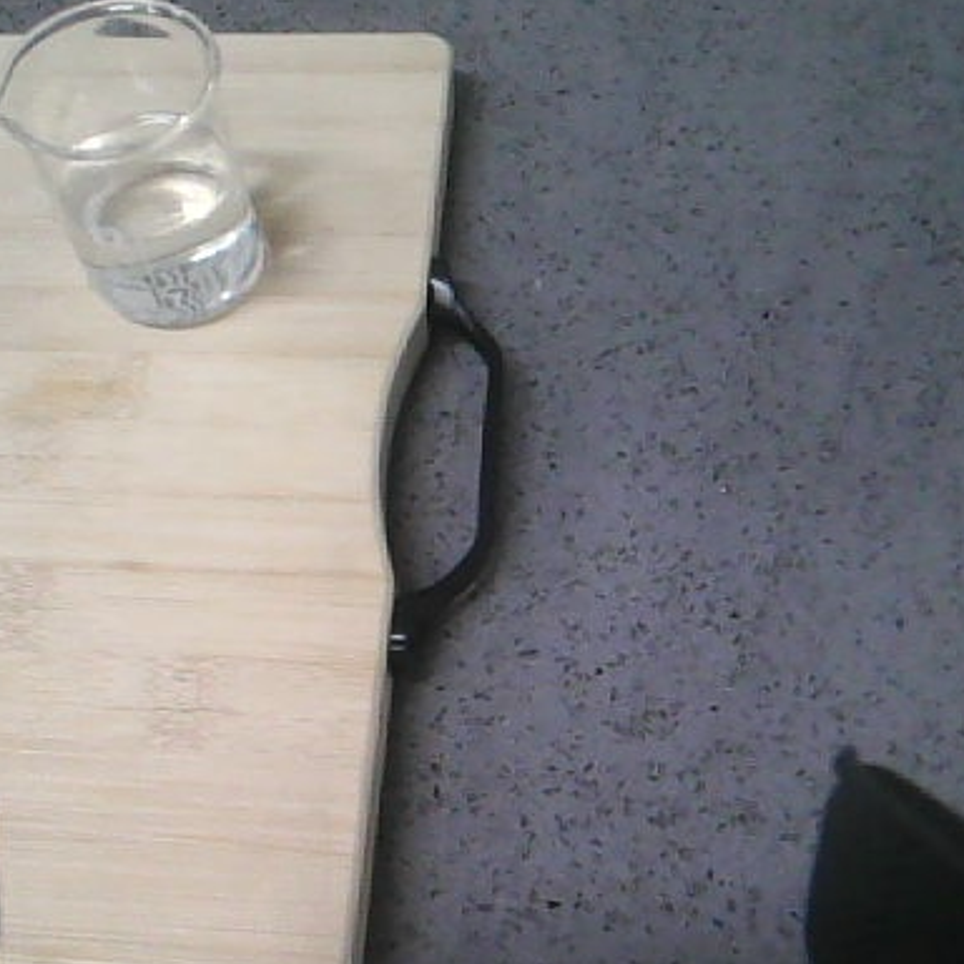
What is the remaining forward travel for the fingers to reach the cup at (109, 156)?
About 176 millimetres
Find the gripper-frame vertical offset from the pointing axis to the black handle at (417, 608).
Down 41 millimetres
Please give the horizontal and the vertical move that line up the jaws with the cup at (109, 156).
Left 65 millimetres and up 52 millimetres
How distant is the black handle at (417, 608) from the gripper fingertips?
About 154 millimetres
